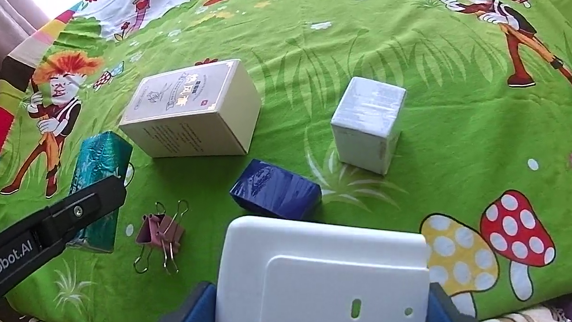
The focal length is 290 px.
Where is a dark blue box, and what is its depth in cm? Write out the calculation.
Position in the image: (275, 193)
Opposite edges: (237, 179), (313, 209)
Span in the image = sqrt((313 - 237)**2 + (209 - 179)**2) = 82 px
Physical span ~ 5.0 cm
Distance from the camera = focal length * physical span / span in the image = 290 * 5.0 / 82 = 17.7 cm
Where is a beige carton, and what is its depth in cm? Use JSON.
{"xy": [194, 110], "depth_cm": 16.8}
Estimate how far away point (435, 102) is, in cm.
20.4
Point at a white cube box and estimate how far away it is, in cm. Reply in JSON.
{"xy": [370, 124], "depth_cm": 15.2}
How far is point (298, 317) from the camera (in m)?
0.10
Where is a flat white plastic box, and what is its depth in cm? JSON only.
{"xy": [322, 293], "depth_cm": 10.2}
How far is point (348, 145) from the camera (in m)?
0.17
